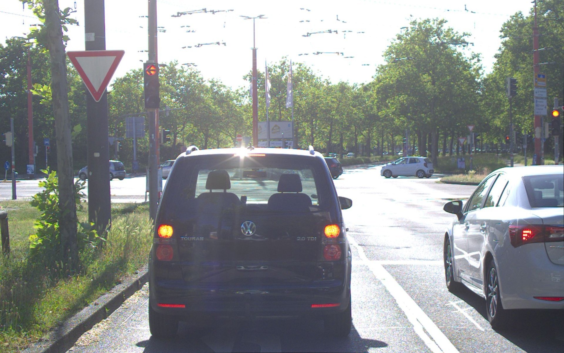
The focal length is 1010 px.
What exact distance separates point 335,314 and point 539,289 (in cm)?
171

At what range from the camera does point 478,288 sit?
10.4 m

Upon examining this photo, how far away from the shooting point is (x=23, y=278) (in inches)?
406

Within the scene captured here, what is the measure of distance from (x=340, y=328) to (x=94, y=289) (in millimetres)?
3144

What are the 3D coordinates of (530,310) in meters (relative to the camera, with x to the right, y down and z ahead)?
(2.08, 1.13, 8.36)

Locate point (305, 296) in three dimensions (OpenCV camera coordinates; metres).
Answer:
(0.20, 0.97, 7.96)

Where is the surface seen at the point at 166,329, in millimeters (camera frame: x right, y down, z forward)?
(-920, 1262, 8159)

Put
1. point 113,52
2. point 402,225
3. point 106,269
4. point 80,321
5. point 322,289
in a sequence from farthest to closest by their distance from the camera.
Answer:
point 402,225 → point 113,52 → point 106,269 → point 80,321 → point 322,289

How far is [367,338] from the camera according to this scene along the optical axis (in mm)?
8744

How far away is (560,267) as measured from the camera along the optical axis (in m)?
8.18

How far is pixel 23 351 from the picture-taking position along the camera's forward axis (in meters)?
7.37

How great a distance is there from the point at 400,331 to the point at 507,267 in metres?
1.14

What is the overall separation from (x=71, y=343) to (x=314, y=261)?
6.61 feet

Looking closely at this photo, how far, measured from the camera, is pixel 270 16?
79.9 m

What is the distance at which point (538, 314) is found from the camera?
8.27 meters

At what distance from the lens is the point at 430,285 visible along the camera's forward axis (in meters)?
12.4

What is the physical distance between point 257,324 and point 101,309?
196cm

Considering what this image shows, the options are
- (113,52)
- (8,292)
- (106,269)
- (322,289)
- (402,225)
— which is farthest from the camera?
(402,225)

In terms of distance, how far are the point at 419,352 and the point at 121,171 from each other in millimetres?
67605

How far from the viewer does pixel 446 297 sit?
1136cm

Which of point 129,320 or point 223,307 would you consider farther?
point 129,320

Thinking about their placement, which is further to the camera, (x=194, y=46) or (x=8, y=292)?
(x=194, y=46)
